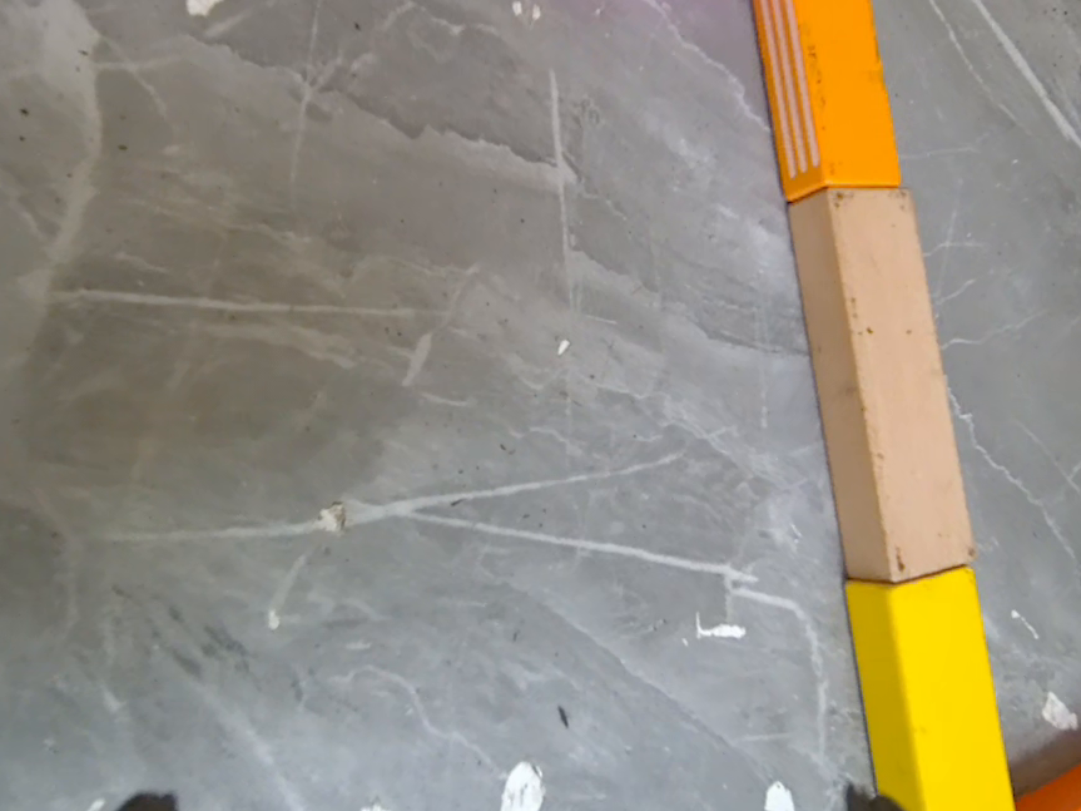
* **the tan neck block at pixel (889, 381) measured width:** 3 centimeters.
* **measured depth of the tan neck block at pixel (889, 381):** 20 centimeters.
